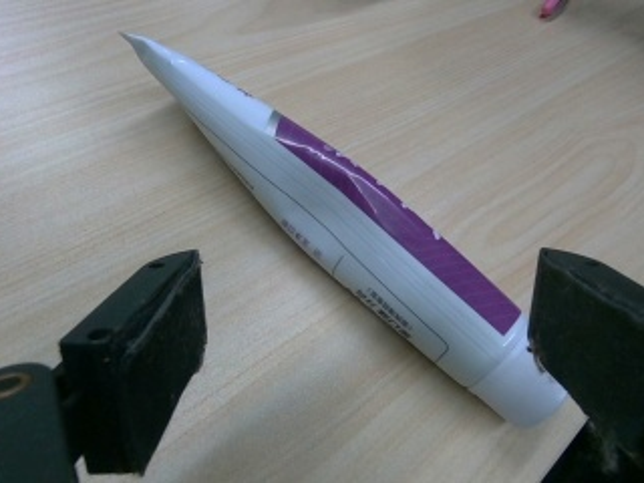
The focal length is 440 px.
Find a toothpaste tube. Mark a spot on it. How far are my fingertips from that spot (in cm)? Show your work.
Where the fingertips would meet: pixel (371, 270), depth ≈ 11.4 cm
Toothpaste tube: pixel (351, 220), depth ≈ 14.1 cm
Ahead = object depth − fingertip depth = 14.1 − 11.4 = 2.7 cm
Right of the fingertips ≈ -0.4 cm
Down from the fingertips ≈ -1.4 cm
Distance = √(ahead² + right² + down²) = √(2.7² + (-0.4)² + (-1.4)²) = 3.1 cm
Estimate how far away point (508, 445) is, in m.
0.136
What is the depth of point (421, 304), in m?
0.131
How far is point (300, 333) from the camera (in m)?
0.147
